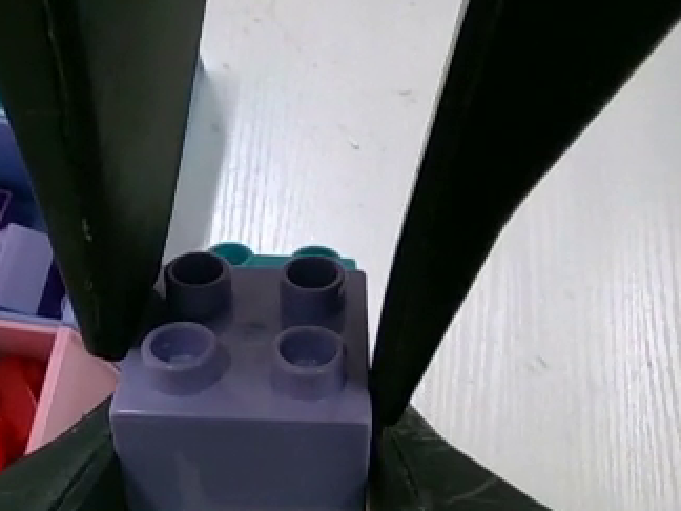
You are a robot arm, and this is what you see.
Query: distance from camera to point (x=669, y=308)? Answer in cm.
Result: 33.5 cm
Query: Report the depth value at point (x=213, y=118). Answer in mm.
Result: 372 mm
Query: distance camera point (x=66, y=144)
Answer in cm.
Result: 8.0 cm
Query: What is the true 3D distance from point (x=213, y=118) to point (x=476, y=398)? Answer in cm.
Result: 16.8 cm
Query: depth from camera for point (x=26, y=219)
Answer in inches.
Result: 13.5 in
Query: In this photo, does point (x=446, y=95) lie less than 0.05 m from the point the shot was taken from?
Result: no
